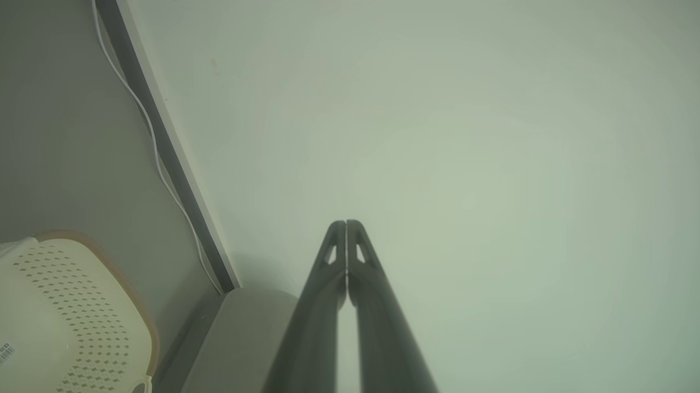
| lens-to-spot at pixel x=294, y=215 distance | 77.0 centimeters |
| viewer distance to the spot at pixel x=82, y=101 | 47.7 centimeters |
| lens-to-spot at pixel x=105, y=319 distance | 41.2 centimeters |
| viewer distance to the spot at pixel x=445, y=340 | 103.9 centimeters |
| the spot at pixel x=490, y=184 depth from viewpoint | 69.7 centimeters |
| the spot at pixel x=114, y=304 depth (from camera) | 39.8 centimeters |
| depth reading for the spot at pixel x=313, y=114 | 61.8 centimeters |
